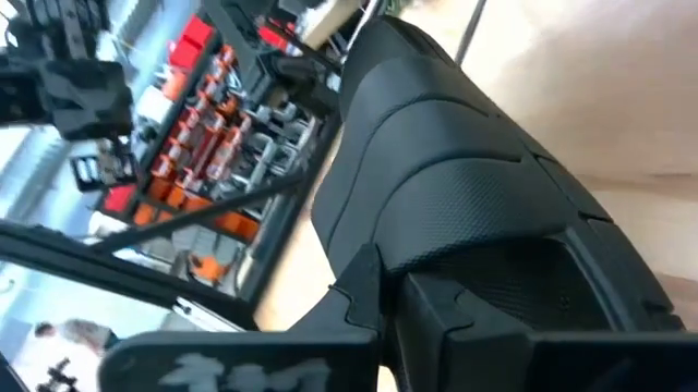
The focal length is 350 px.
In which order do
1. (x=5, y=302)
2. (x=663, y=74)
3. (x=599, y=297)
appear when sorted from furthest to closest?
(x=5, y=302), (x=663, y=74), (x=599, y=297)

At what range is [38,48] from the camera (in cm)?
30.5

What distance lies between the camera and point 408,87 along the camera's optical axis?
12.6cm

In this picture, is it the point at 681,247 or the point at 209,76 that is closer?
the point at 681,247

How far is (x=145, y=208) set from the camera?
2075 millimetres

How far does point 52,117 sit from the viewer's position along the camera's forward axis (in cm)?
32.7

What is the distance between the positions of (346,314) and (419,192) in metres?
0.047

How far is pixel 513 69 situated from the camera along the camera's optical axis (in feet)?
0.912

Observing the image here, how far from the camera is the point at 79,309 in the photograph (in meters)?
3.997

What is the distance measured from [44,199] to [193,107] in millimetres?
3022

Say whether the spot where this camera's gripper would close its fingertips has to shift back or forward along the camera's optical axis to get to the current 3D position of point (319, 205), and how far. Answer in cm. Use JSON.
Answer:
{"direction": "forward", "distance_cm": 3.8}

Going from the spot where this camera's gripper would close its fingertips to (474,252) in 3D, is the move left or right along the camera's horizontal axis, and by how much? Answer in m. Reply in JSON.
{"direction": "right", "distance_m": 0.021}

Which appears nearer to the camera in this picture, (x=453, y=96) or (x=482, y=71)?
(x=453, y=96)

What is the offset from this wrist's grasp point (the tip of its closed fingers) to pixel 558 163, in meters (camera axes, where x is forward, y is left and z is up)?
(0.007, -0.058, 0.029)

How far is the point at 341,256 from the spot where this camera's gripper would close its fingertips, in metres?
0.019

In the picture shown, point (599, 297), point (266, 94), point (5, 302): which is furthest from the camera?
point (5, 302)

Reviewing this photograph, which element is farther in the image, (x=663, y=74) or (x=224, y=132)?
(x=224, y=132)

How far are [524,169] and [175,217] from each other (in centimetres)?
47.0

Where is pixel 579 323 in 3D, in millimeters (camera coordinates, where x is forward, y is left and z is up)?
(89, -59, -33)

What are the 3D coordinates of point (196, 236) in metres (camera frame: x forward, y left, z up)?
(2.235, 0.983, -0.262)

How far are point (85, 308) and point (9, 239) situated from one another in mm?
4675

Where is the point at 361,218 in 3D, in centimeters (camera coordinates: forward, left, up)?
(11.8, -0.3, -0.8)

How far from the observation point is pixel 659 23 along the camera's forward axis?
0.192 meters

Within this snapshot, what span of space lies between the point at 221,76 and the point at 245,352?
206.9cm

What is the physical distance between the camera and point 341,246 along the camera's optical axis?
0.408 feet

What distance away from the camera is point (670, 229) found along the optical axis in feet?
0.482

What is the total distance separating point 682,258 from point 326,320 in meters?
0.158
